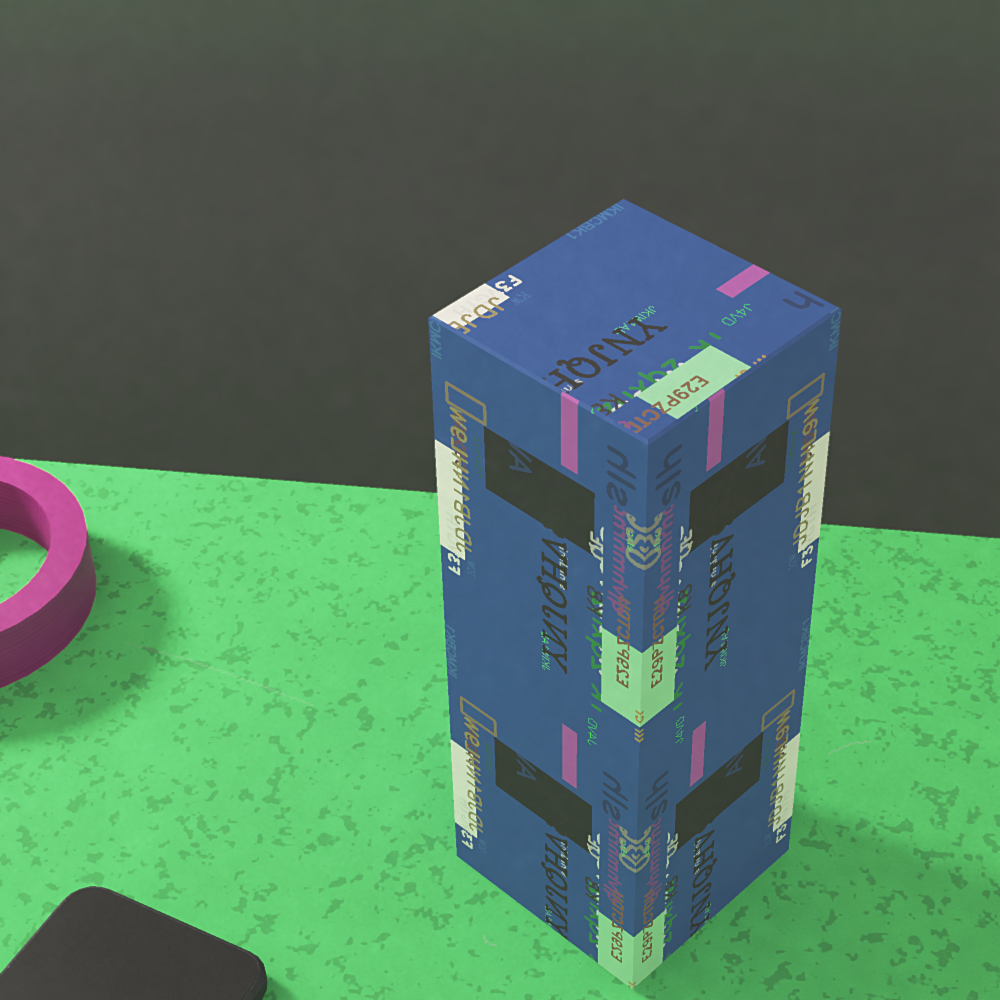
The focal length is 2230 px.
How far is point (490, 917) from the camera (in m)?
0.67
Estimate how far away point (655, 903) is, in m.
0.63
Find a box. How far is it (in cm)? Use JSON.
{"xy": [629, 574], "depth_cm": 54.0}
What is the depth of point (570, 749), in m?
0.60
